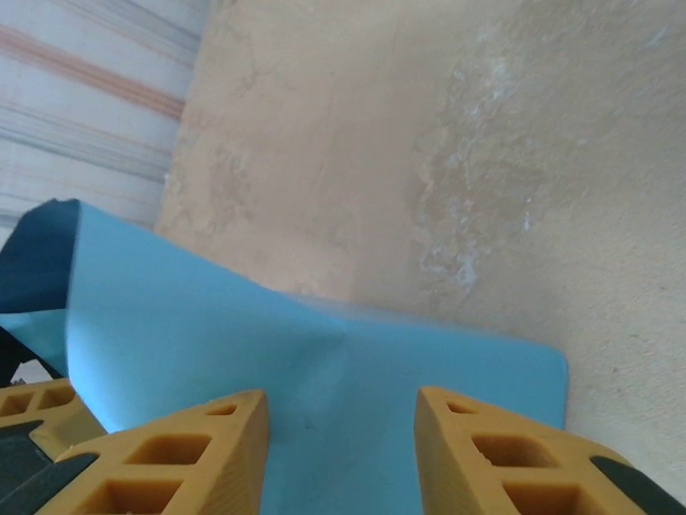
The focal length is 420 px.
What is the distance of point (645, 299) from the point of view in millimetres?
179

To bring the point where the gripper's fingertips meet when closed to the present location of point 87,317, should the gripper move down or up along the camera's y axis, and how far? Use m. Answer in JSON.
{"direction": "up", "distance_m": 0.021}

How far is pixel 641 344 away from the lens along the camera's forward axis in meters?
0.178

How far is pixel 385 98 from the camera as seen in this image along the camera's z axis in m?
0.317

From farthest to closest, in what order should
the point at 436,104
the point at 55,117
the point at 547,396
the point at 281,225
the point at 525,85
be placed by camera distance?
the point at 55,117
the point at 281,225
the point at 436,104
the point at 525,85
the point at 547,396

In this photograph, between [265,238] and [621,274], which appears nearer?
[621,274]

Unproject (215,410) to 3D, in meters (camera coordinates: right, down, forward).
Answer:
(-0.024, 0.030, 0.081)

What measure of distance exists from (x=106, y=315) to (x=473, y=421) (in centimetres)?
7.5

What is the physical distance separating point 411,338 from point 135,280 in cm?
7.8

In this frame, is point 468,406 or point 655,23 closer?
point 468,406

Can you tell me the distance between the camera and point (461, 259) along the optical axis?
24.8 centimetres

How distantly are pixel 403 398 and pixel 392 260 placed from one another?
169 millimetres

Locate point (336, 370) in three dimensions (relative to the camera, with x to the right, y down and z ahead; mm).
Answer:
(-1, 29, 105)

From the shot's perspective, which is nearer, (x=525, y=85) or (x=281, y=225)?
(x=525, y=85)

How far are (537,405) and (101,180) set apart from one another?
66.1 centimetres

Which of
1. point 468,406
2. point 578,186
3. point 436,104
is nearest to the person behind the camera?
point 468,406

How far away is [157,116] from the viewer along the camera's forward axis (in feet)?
2.167

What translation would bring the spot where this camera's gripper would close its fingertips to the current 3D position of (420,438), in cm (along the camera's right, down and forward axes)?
(1.7, 0.6, -0.3)

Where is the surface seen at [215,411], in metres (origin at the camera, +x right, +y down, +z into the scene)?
(-0.024, 0.030, 0.081)

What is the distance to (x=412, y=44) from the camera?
0.306m

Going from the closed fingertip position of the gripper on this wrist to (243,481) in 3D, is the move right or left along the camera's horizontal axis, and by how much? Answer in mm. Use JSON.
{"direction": "left", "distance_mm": 18}

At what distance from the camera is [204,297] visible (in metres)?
0.093

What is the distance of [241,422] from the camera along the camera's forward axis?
75 millimetres

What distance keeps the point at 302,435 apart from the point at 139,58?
0.689m

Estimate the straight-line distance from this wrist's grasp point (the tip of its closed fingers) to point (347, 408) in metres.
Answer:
0.015

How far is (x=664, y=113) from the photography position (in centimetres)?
18.5

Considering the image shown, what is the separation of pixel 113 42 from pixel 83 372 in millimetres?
670
